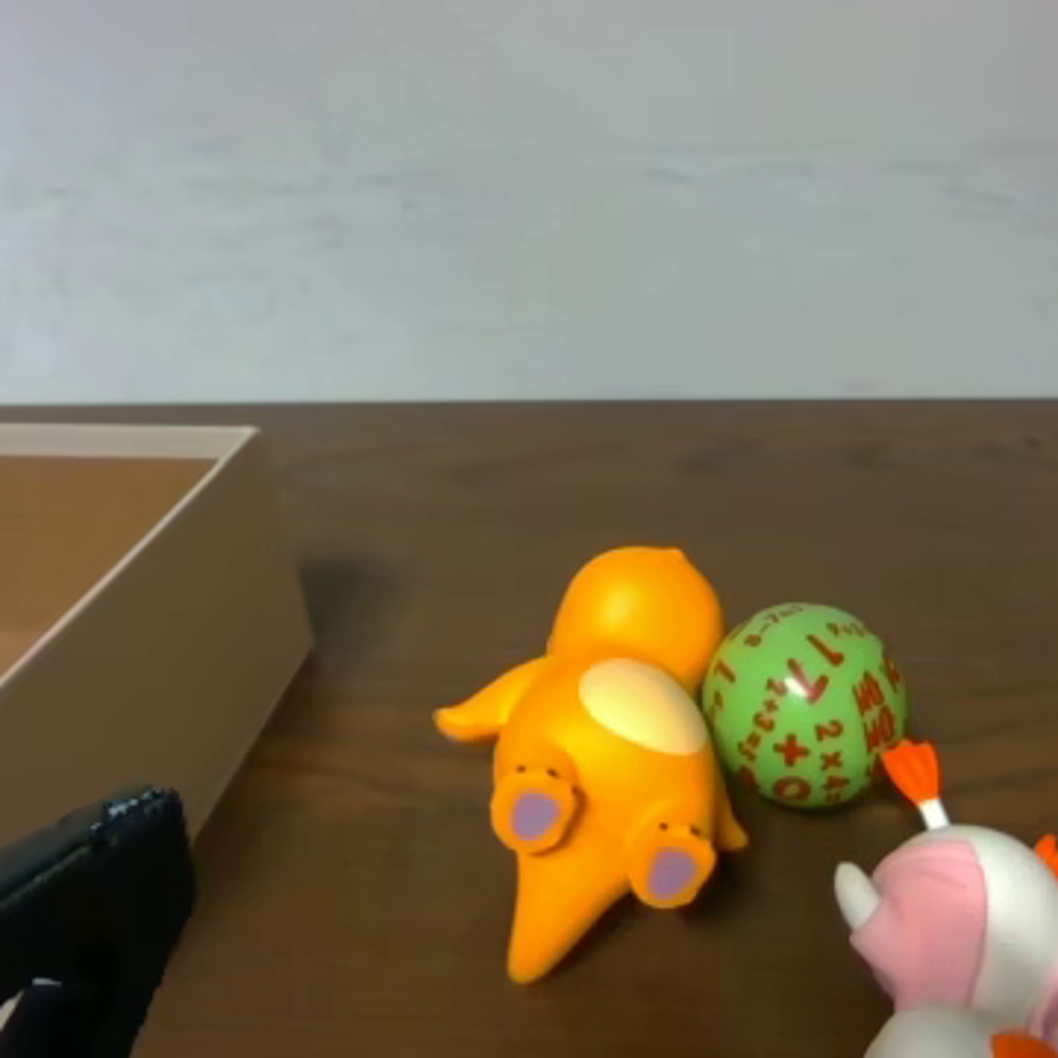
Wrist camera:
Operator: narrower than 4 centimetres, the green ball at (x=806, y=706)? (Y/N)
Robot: N
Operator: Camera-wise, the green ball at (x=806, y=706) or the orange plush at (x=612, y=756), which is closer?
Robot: The nearer one is the orange plush.
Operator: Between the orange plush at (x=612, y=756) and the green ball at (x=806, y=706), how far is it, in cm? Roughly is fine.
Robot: It's about 7 centimetres.
